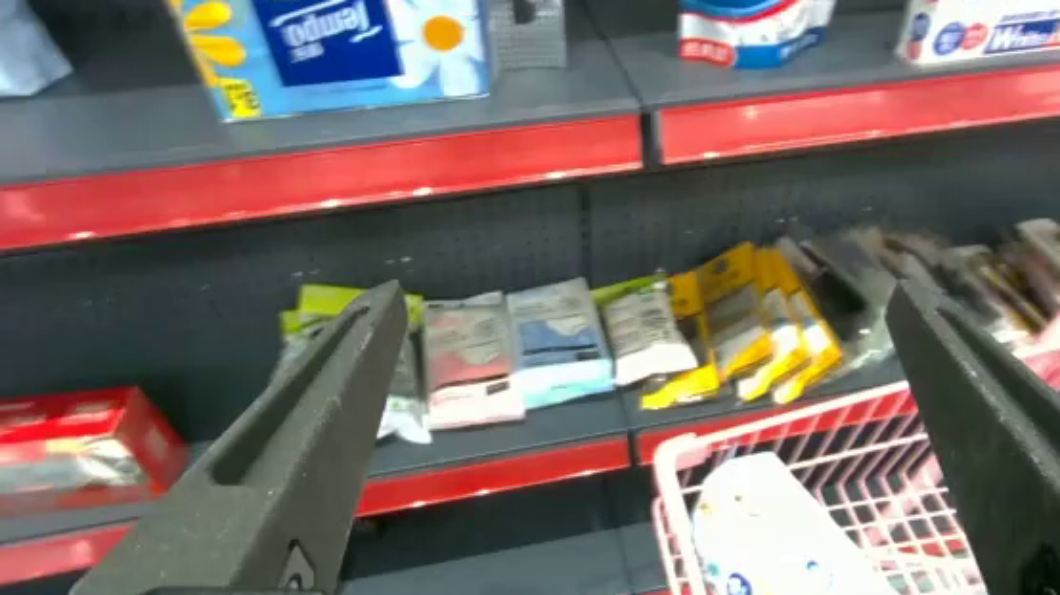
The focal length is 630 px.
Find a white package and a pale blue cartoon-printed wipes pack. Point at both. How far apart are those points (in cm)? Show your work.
White package: at (655, 352), depth ~ 76.7 cm
Pale blue cartoon-printed wipes pack: at (305, 46), depth ~ 43.6 cm
Offset across the image ~ 36.0 cm
Depth offset = 76.7 - 43.6 = 33.1 cm
Total distance = sqrt(offset across the image**2 + depth offset**2) = sqrt(36.0**2 + 33.1**2) = 48.9 cm
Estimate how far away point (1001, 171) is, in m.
0.921
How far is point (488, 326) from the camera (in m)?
0.822
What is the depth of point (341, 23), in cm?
42.9
